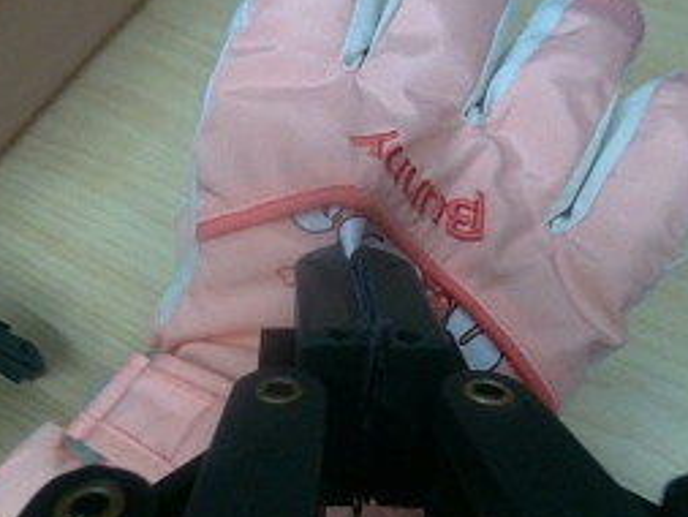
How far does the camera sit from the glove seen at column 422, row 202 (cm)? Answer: About 12.5 cm from the camera.
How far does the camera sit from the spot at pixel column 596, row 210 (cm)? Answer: About 13.2 cm from the camera.
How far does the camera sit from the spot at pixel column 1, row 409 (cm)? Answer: About 22.5 cm from the camera.
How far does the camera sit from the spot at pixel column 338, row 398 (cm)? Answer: About 8.1 cm from the camera.
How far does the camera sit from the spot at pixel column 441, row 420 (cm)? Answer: About 7.4 cm from the camera.
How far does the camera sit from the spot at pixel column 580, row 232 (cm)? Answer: About 13.0 cm from the camera.
